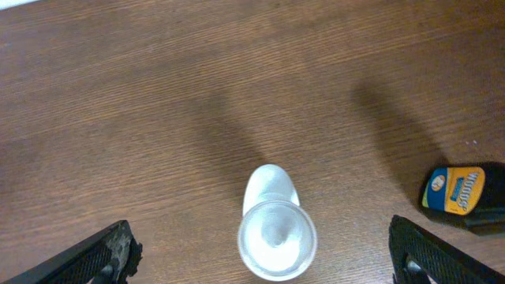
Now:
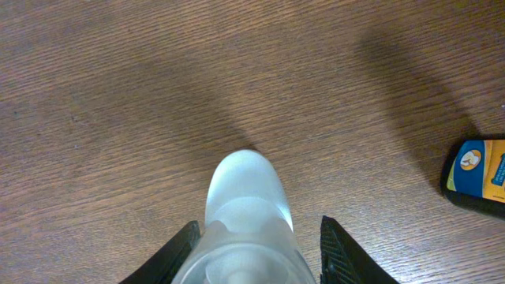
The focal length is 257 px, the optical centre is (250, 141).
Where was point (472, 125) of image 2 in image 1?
[443, 156]
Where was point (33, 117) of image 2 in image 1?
[101, 136]
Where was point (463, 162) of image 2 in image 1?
[433, 184]
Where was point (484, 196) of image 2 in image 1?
[445, 209]
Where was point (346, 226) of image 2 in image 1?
[343, 234]
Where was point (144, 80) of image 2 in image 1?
[188, 111]
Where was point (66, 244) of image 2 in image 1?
hidden
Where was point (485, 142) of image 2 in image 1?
[448, 169]
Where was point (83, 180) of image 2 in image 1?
[135, 187]
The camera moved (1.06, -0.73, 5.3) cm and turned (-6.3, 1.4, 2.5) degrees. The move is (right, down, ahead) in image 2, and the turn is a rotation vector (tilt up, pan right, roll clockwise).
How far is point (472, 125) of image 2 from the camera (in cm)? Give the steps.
Same point in image 1: (443, 156)
Lens distortion: small
With the camera's turn undone = (443, 156) rotated by (6.3, -1.4, -2.5) degrees = (433, 120)
Shift in x = 433 − 472 = -39 px
Pixels from centre = 433 − 250 = 183 px
Depth = (focal length × move right − pixels from centre × move ahead) / shift = (257 × 1.06 − 183 × 5.3) / (-39) = (272.42 − 969.9) / (-39) = -697.48 / (-39) = 17.9 cm
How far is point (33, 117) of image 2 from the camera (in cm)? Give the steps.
Same point in image 1: (101, 136)
Lens distortion: small
With the camera's turn undone = (101, 136) rotated by (6.3, -1.4, -2.5) degrees = (91, 114)
Shift in x = 91 − 33 = 58 px
Pixels from centre = 91 − 250 = -159 px
Depth = (focal length × move right − pixels from centre × move ahead) / shift = (257 × 1.06 − (-159) × 5.3) / 58 = (272.42 − (-842.7)) / 58 = 1115.12 / 58 = 19.2 cm
